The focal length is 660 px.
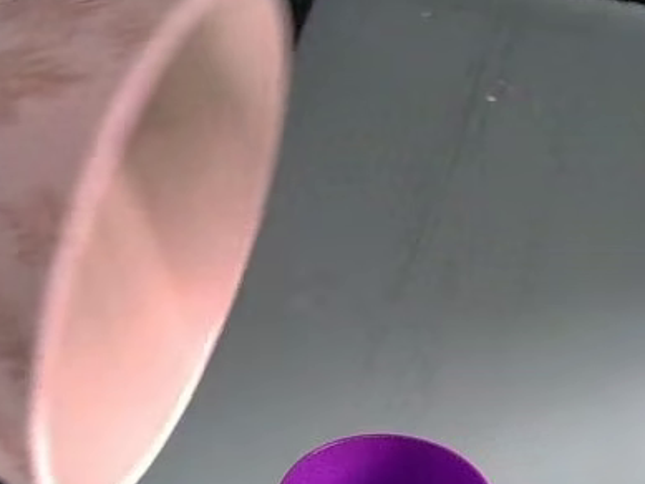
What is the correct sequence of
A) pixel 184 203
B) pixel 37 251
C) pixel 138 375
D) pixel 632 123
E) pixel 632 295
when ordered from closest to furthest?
pixel 37 251 → pixel 138 375 → pixel 184 203 → pixel 632 295 → pixel 632 123

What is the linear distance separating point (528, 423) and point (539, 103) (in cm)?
39.7

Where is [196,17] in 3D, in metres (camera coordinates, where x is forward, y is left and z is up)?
(0.121, 0.023, 0.040)

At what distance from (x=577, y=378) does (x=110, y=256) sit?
0.661m

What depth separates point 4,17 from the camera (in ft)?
0.394

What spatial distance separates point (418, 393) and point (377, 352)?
0.067m

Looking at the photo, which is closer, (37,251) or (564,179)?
(37,251)

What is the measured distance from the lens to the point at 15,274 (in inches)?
4.03

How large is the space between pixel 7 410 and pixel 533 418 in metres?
0.709

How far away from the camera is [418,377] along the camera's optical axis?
0.745m

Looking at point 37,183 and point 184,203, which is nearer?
point 37,183

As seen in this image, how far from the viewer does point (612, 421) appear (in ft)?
2.391

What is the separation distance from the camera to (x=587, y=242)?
78.5 cm

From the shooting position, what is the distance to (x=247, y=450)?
0.728 m

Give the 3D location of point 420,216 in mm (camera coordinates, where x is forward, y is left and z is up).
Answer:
(795, -119, 30)

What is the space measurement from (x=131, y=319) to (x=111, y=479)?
5.9cm

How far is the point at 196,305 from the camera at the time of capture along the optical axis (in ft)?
0.720

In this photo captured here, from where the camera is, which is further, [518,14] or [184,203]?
[518,14]

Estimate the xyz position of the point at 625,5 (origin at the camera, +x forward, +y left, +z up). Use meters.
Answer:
(0.866, -0.397, 0.308)

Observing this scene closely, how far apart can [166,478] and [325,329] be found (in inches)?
9.73

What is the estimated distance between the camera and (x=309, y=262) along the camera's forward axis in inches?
30.80

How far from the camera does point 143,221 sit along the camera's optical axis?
22.1cm

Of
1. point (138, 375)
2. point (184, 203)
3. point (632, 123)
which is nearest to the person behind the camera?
point (138, 375)
